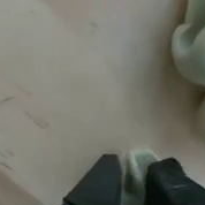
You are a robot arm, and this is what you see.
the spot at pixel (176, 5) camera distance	111 millimeters
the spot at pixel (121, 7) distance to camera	109 millimeters
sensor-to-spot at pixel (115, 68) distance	111 millimeters
